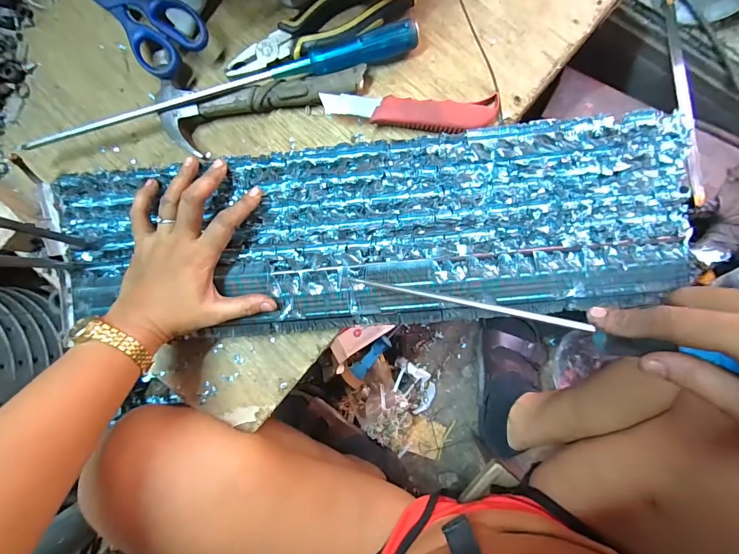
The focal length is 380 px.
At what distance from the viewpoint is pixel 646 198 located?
34.0 cm

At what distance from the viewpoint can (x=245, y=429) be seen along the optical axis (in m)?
0.384

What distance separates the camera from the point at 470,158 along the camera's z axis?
33.9cm

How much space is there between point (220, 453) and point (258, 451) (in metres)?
0.035

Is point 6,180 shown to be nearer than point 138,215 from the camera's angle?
No

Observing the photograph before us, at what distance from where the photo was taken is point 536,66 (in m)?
0.364

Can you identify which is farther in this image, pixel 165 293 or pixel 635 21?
pixel 635 21

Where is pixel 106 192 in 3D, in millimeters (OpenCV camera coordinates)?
(-248, -80, 359)

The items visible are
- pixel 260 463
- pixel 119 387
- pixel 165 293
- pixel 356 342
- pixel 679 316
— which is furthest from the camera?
pixel 356 342

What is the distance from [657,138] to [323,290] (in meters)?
0.323

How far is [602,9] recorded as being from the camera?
0.357 metres

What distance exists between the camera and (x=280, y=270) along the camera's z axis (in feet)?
1.165

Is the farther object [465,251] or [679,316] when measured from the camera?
[465,251]

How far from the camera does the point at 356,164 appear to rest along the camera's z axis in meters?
0.346

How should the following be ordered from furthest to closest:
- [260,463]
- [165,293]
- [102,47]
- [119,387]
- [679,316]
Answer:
[102,47]
[260,463]
[165,293]
[119,387]
[679,316]

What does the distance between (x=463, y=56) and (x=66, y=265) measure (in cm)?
42.5

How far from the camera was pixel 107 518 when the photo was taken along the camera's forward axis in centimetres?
30.8

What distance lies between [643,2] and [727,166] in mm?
240

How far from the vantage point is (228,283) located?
1.165 ft

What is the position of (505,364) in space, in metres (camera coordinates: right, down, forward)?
(0.215, 0.139, 0.604)

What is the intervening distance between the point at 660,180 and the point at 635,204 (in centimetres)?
2.8

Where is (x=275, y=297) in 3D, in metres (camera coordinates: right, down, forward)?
(-0.088, 0.019, 0.355)

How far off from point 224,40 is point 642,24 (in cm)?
50.2
